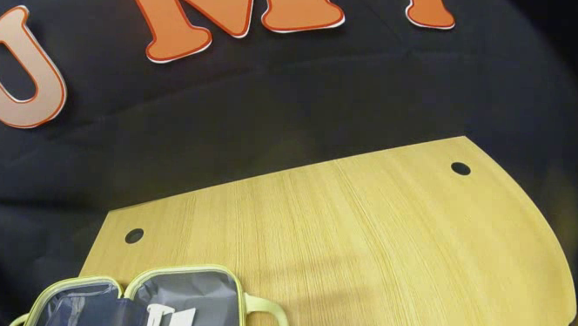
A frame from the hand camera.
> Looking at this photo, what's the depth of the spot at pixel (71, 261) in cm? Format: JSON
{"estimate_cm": 61.6}
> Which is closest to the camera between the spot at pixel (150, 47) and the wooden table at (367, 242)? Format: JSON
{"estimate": "spot at pixel (150, 47)"}
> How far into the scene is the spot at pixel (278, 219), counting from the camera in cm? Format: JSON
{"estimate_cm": 60.8}
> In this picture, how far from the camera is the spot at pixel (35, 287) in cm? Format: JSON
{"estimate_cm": 54.4}
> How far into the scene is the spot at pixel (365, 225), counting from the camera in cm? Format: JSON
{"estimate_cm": 55.5}
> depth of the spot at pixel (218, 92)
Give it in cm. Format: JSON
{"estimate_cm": 52.1}
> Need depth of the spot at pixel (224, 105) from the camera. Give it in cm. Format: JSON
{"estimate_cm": 54.3}
